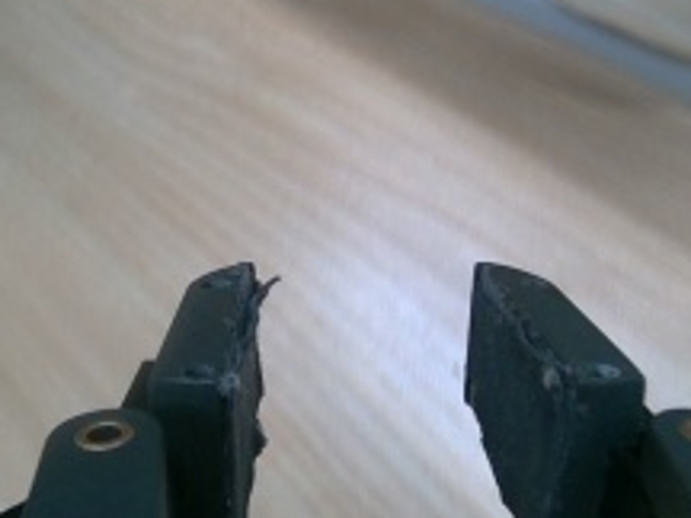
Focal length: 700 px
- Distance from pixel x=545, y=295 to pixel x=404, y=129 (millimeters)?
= 123
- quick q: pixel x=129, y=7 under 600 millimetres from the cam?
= yes
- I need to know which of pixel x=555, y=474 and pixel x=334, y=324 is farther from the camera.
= pixel x=334, y=324
